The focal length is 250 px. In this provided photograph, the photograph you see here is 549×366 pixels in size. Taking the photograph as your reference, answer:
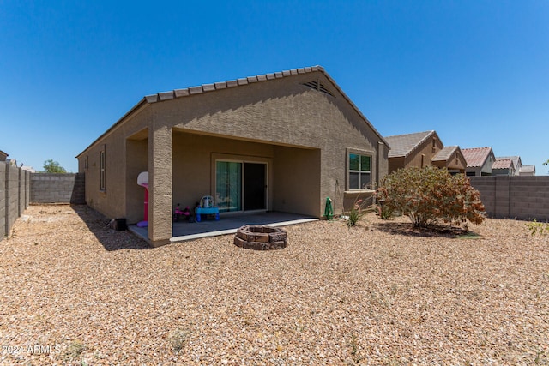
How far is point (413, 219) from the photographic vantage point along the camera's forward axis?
912 cm

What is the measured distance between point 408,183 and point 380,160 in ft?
14.7

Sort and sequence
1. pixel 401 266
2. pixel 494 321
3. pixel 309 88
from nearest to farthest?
pixel 494 321 → pixel 401 266 → pixel 309 88

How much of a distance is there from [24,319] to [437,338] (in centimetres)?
483

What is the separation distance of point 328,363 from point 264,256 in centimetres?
332

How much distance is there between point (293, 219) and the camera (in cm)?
1003

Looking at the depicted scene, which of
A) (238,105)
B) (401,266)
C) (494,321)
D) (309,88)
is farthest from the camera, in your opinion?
(309,88)

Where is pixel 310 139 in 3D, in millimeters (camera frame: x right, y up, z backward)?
(1367, 1681, -9672)

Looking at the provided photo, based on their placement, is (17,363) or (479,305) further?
(479,305)

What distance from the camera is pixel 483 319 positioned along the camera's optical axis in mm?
3170

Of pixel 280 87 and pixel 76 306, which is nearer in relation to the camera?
pixel 76 306

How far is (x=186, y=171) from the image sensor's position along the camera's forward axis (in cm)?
949

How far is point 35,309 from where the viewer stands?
3262mm

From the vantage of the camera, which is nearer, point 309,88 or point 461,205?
point 461,205

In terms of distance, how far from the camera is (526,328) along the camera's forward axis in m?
2.96

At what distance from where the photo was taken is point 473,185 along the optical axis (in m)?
13.0

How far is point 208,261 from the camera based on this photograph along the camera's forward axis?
5227mm

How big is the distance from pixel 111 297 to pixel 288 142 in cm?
676

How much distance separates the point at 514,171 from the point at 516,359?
45975 mm

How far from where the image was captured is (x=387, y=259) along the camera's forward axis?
557 cm

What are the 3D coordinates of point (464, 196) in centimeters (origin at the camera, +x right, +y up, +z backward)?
(601, -43, -796)

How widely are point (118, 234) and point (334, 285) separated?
655 cm

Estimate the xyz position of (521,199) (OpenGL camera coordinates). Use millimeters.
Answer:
(11394, -753, -11633)
